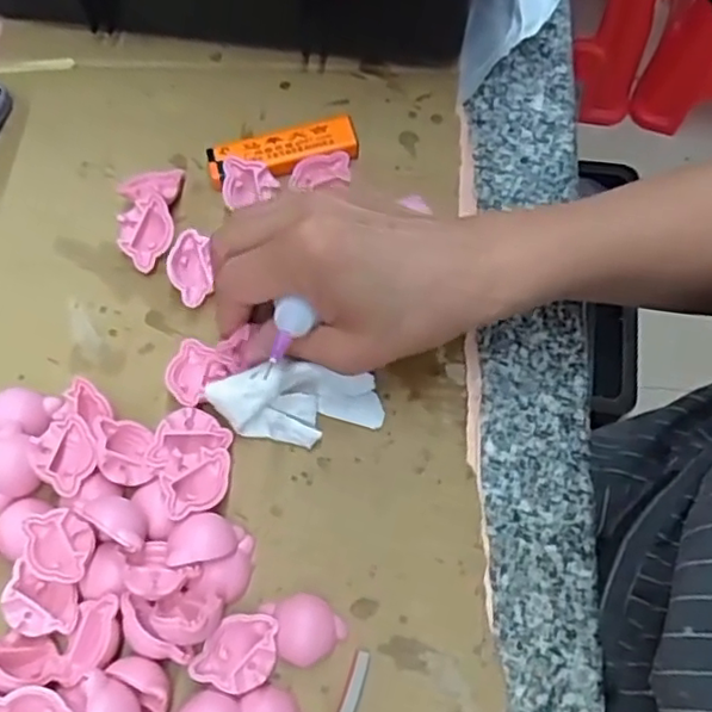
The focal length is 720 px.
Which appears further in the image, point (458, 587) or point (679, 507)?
point (679, 507)

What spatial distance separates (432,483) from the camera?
332mm

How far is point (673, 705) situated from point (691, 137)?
4.435 feet

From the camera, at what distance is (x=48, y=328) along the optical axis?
35.9cm

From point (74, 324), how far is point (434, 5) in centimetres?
24.4

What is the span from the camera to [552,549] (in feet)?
1.061

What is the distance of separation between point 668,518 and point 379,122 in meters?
0.258

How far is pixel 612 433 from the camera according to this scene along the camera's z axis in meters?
0.466

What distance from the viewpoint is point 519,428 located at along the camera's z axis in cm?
34.6

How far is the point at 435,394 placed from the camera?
0.347 metres

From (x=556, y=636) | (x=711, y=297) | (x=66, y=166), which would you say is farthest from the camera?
(x=66, y=166)

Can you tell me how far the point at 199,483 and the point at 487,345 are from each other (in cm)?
15.4

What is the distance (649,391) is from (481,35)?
2.734 ft

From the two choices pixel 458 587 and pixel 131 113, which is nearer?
pixel 458 587

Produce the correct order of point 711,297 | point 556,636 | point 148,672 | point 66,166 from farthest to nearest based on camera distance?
point 66,166
point 711,297
point 556,636
point 148,672

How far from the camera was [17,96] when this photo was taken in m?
0.411

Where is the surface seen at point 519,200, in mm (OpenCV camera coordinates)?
(88, -84, 398)

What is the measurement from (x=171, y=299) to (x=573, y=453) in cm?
20.9

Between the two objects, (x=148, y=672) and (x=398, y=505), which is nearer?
(x=148, y=672)

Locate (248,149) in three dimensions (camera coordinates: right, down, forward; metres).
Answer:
(-0.057, -0.110, 0.386)

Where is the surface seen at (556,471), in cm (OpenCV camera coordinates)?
(9.2, 5.4, 33.7)

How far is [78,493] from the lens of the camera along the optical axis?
1.008 feet

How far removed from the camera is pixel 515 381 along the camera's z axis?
355 mm
